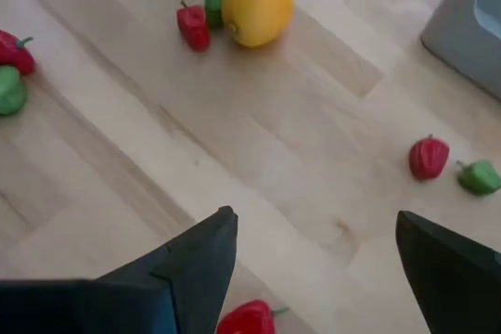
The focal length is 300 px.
Which lateral side of the green pepper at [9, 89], as seen in the photo, are the fingertips on?
Right.
Pretend the robot grabs the green pepper and brings it to the yellow lemon-like fruit at [257, 19]. Does the gripper carry it left or right in the frame?
Right.
Which way, up or down in the image, would the green pepper have to slide to end up at the yellow lemon-like fruit at [257, 19]?
Up.
Would the fingertips end up beyond the green pepper if the gripper moved forward exactly 20 centimeters? Reply YES or NO.
YES.
